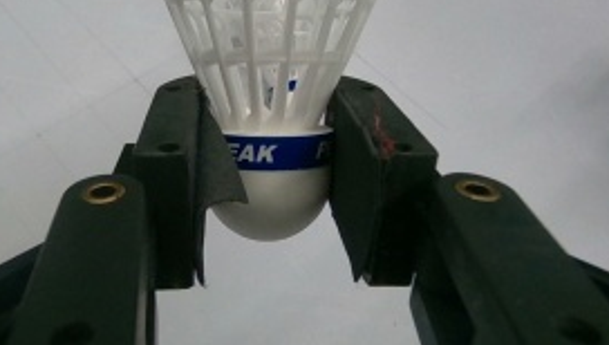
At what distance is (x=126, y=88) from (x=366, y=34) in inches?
6.16

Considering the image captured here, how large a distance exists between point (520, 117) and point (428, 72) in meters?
0.060

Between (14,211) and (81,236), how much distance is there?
176 mm

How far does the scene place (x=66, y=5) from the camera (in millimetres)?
273

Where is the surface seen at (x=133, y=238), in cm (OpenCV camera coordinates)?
(-2.3, 0.9, 6.5)

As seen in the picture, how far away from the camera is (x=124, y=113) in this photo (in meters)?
0.247

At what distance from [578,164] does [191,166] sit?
0.929ft

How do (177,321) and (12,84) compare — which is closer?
(177,321)

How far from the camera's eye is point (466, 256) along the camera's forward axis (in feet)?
0.228

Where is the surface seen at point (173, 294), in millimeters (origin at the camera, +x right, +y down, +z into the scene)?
(-57, 53, 208)

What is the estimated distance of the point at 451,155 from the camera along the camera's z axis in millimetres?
284

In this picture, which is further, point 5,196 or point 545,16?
point 545,16

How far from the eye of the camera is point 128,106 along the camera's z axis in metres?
0.249

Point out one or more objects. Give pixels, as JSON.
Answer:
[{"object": "white plastic shuttlecock", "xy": [274, 1]}]

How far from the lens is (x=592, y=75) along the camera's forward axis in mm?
345

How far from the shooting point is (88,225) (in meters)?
0.066

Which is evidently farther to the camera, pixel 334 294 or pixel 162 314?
pixel 334 294

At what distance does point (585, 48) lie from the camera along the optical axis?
14.10 inches
